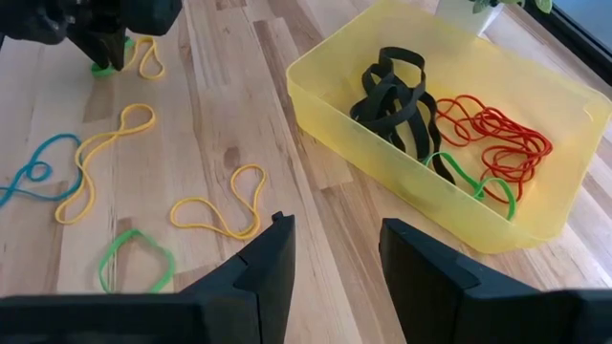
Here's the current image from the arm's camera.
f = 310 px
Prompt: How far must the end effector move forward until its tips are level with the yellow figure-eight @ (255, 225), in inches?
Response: 5.9 inches

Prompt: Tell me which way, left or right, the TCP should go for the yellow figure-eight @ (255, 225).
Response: left

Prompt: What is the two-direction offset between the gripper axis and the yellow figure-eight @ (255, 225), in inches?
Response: left by 2.4 inches, down by 3.4 inches

